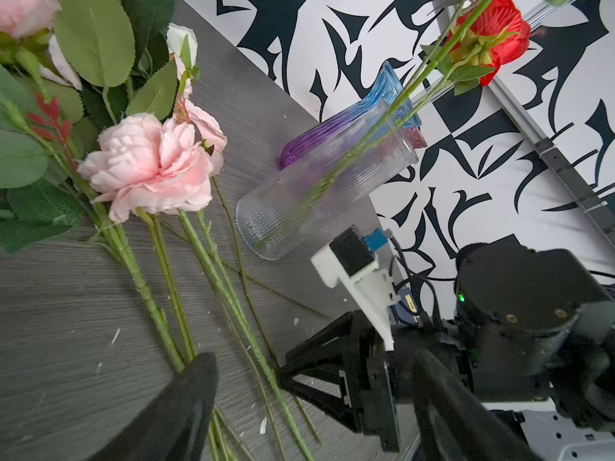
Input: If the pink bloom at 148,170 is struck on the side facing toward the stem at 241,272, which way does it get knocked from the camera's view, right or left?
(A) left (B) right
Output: A
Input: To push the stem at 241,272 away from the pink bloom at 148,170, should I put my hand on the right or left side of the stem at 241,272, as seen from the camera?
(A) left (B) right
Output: A
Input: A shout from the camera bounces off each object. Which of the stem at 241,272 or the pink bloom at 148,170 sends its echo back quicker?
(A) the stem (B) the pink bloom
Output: B
